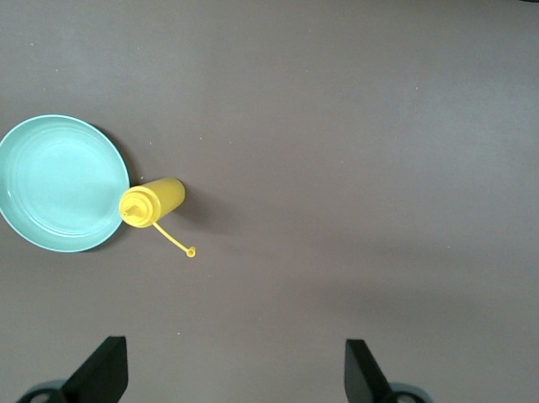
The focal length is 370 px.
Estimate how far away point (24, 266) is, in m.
0.579
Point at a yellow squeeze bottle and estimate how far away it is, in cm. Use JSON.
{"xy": [147, 202], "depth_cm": 40.8}
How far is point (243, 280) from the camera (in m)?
0.580
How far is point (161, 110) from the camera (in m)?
0.532
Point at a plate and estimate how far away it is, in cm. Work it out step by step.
Location: (60, 178)
Opposite edges: (44, 247), (72, 118)
Apparent span = sqrt((72 - 44)^2 + (247 - 118)^2) = 132 px
True span ≈ 19.6 cm
Depth = focal length * true span / apparent span = 370 * 19.6 / 132 = 54.9 cm
